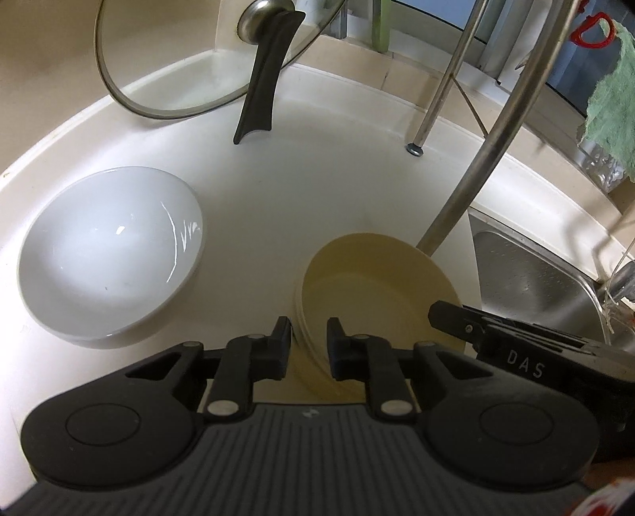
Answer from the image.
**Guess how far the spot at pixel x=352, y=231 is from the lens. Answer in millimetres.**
I'd say 275 mm.

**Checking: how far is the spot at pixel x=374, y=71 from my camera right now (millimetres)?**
I'd estimate 383 mm.

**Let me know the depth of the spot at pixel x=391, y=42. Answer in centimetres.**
Around 40.4 cm.

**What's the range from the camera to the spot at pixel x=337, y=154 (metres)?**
0.352 m, roughly.

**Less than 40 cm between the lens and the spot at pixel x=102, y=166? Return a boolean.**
True

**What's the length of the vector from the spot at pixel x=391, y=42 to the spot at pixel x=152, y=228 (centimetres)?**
approx 48.0 cm

